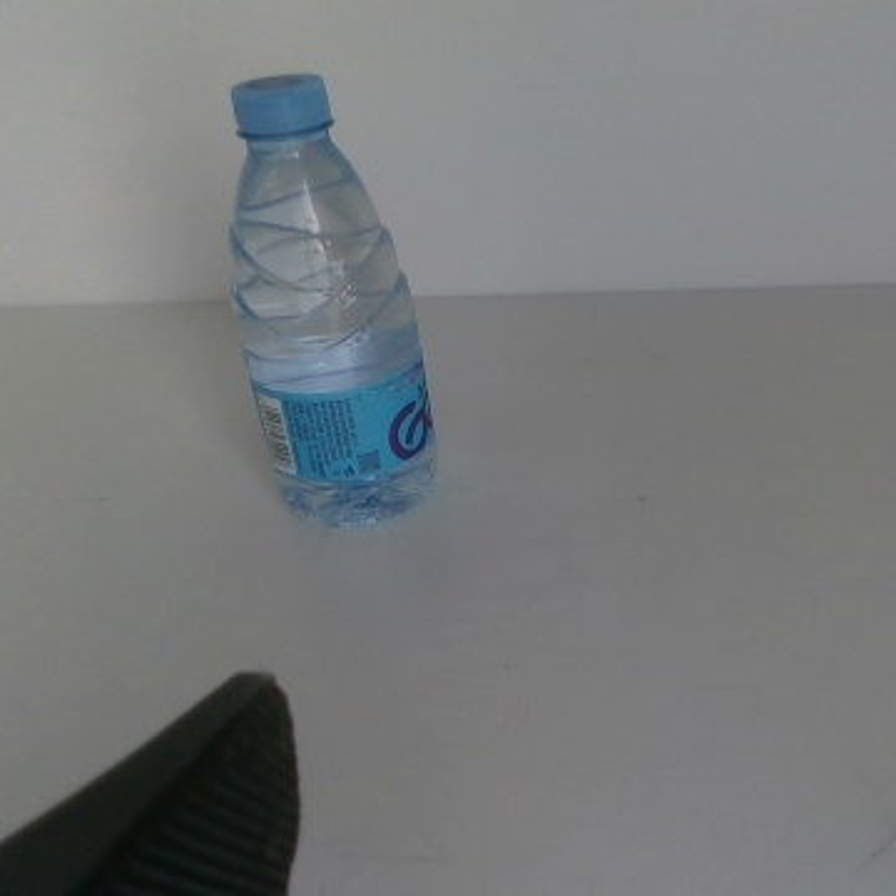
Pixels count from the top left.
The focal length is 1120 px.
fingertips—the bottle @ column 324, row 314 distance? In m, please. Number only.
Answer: 0.292
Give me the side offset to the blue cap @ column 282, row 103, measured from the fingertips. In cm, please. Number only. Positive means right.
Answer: -10.2
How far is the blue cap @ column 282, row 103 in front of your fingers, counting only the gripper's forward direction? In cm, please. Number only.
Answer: 27.8
